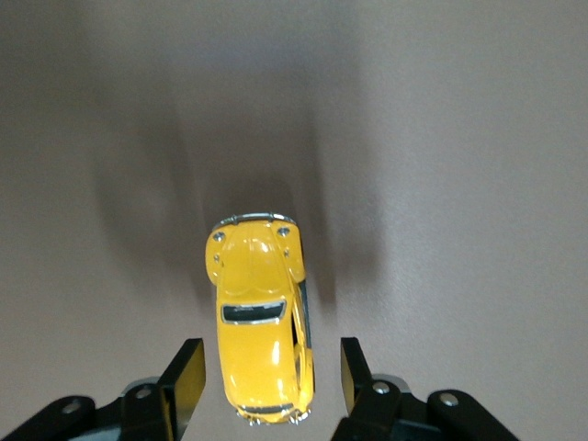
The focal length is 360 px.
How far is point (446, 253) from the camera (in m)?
0.18
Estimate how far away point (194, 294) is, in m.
0.19
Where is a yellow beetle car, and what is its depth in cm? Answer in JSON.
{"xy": [259, 313], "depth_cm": 15.7}
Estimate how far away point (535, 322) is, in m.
0.18
